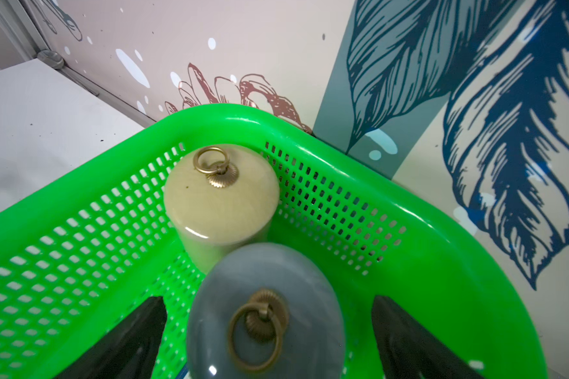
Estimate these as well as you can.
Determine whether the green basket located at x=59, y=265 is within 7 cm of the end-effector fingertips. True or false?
False.
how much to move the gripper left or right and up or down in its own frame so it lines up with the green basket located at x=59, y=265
14.0 cm to the left, then 2.3 cm down.
